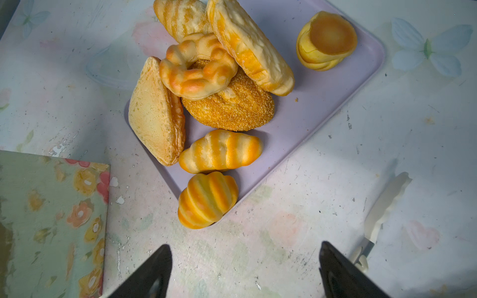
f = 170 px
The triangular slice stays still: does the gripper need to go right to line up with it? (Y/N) N.
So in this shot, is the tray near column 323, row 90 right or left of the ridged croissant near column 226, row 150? right
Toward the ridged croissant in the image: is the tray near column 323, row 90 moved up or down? down
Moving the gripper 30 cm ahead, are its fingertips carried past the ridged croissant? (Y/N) Y.
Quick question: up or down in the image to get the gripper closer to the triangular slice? up
